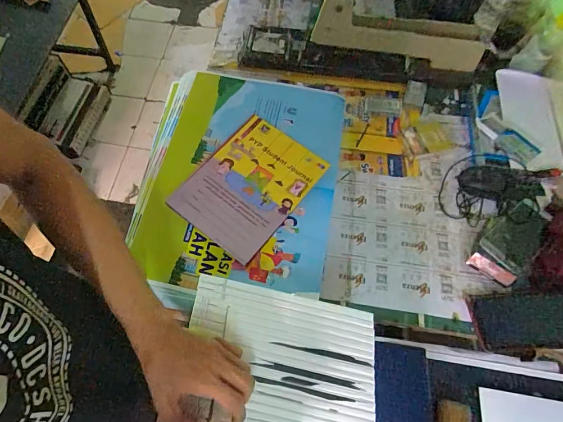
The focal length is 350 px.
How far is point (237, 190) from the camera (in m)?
0.58
